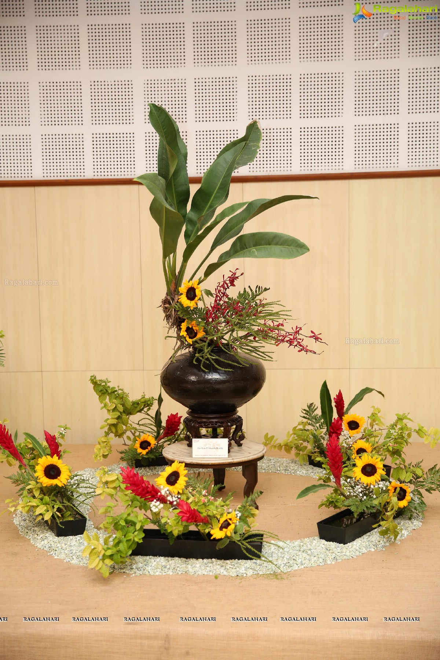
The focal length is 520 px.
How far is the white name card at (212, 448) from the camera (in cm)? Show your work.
Edges: (191, 448), (228, 448)
True size ≈ 13.9 cm
Apparent size = 228 - 191 = 37 px
Depth = focal length · true size / apparent size = 520 · 13.9 / 37 = 195.4 cm
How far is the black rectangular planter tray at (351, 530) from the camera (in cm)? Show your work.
Edges: (320, 539), (379, 511)
True size ≈ 21.5 cm
Apparent size = √((379 - 320)² + (539 - 511)²) = 65 px
Depth = focal length · true size / apparent size = 520 · 21.5 / 65 = 172.0 cm
